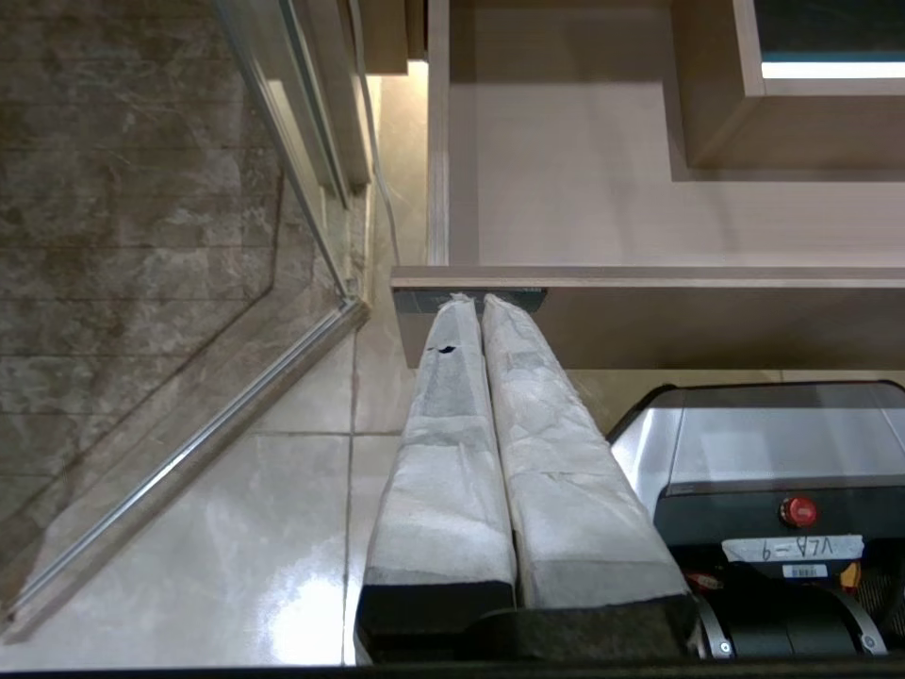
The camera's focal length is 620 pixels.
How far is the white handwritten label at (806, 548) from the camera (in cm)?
52.2
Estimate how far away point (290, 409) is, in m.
0.77
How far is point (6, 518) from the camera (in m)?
0.72
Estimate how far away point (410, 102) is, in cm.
87.8
